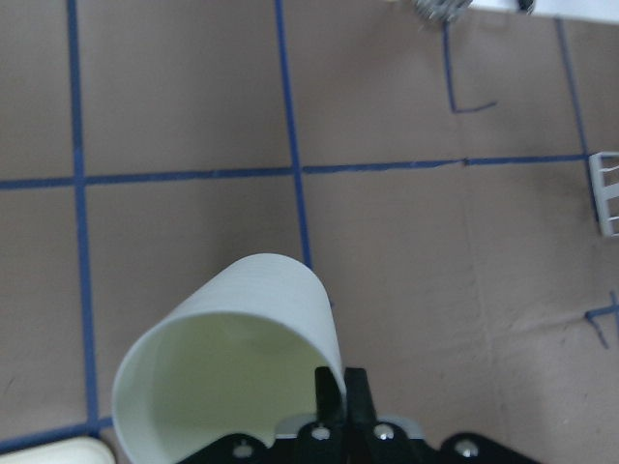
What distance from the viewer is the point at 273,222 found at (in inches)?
20.36

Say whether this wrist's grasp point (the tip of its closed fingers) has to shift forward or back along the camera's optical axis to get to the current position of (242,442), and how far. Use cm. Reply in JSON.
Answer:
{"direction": "back", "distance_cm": 5.4}

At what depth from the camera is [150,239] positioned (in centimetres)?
46.5

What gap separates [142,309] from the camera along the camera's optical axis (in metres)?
0.450

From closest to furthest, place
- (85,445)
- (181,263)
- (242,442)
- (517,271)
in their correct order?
(242,442), (85,445), (181,263), (517,271)

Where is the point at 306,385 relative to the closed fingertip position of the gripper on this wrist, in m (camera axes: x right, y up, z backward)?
(-0.015, -0.015, -0.053)

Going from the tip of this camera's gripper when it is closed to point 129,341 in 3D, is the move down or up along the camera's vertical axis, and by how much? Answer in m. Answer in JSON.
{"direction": "down", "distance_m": 0.049}

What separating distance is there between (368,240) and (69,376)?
347mm

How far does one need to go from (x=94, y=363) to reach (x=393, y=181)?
39.5 cm

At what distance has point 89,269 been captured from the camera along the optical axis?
1.440 ft

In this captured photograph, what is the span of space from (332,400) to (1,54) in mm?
498

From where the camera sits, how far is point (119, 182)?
0.464 metres

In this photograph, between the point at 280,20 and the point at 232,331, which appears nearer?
the point at 232,331

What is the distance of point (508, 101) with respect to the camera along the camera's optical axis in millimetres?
662

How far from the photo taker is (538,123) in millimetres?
675

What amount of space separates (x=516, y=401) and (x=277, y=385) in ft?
1.607

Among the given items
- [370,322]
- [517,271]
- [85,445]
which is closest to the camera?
[85,445]

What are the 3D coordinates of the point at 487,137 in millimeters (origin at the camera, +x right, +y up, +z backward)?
(250, 137, -637)

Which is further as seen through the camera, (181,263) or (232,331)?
(181,263)

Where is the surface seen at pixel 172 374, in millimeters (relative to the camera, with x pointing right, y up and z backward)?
(-60, -61, -193)

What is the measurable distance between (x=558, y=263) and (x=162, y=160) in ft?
1.819

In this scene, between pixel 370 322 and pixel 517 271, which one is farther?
pixel 517 271

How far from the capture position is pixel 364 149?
0.568 m

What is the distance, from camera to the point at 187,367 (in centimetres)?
19.9

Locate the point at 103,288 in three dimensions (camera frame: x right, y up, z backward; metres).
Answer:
(-0.205, -0.054, -0.440)

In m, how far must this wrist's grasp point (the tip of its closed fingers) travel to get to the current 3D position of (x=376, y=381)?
0.387

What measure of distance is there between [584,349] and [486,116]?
36.0 cm
